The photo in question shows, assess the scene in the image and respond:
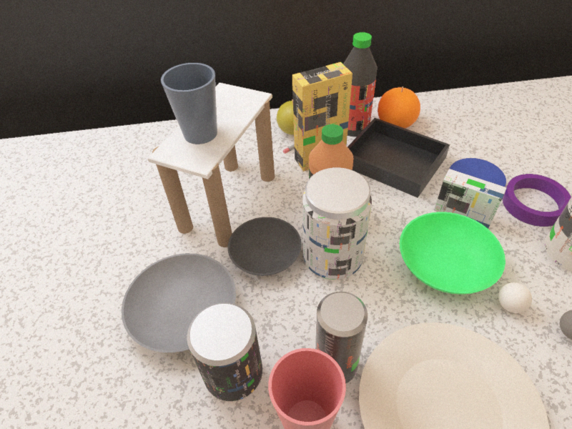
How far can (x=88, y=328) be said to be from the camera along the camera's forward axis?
60.8 cm

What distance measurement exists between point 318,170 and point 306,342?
239 millimetres

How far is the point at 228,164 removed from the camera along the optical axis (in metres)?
0.797

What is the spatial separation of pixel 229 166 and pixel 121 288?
0.283 metres

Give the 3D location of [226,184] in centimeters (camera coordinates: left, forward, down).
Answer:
(10.6, 78.7, -5.2)

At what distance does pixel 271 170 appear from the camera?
2.534 feet

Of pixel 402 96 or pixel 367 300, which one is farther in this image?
pixel 402 96

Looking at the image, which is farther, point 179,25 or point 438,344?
point 179,25

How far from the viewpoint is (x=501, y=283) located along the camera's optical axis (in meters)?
0.632

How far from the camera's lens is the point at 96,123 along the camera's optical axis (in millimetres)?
1062

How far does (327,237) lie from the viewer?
57.2cm

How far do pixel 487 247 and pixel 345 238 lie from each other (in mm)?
231

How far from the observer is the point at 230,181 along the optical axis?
2.602ft

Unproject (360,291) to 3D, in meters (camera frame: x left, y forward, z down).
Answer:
(-0.106, 0.631, 0.109)

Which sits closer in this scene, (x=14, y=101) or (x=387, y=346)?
(x=387, y=346)

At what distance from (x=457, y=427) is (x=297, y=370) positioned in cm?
19.6

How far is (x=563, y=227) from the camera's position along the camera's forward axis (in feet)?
2.016
